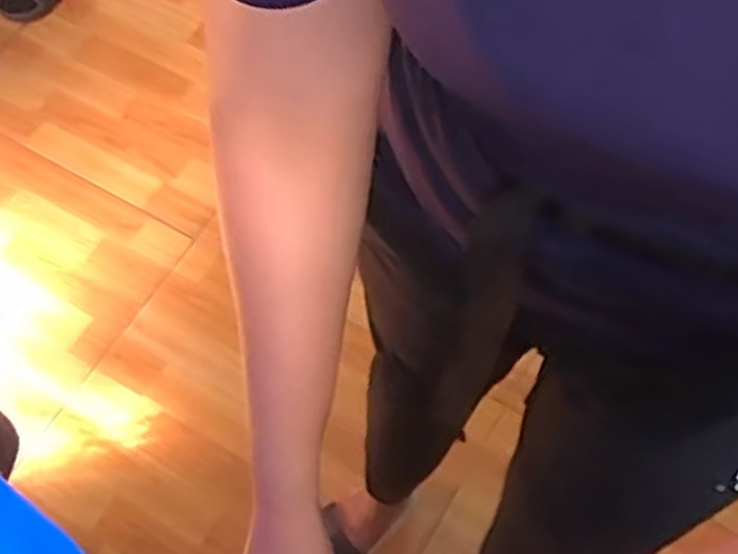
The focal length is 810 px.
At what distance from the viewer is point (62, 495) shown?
1.176 m

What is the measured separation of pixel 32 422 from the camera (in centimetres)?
121.2

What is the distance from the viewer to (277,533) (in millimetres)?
455

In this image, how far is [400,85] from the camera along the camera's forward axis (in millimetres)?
430

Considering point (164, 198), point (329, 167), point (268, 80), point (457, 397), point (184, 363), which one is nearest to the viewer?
point (268, 80)

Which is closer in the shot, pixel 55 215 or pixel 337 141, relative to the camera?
pixel 337 141

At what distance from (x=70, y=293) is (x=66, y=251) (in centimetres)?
8.1

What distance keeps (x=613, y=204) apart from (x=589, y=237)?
1.53 inches

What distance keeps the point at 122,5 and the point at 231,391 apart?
90.1 cm

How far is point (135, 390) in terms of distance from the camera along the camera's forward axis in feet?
4.222

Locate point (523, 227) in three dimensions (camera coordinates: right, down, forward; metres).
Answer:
(0.072, -0.022, 0.423)

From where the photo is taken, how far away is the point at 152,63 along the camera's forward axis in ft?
5.676

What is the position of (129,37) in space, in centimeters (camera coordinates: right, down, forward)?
(-50.4, -50.2, 172.1)

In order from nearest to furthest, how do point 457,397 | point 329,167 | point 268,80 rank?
point 268,80
point 329,167
point 457,397

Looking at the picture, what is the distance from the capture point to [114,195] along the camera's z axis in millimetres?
1446

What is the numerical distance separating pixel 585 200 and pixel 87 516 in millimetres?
1028

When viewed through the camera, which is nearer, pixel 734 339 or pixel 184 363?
pixel 734 339

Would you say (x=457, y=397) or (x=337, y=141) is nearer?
(x=337, y=141)

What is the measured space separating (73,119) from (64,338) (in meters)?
0.536

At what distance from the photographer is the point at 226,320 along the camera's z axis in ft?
4.505

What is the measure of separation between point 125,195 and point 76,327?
275mm

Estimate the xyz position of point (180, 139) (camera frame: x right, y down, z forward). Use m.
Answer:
(-0.352, -0.256, 1.521)

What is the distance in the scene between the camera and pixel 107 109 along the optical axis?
1.658 metres
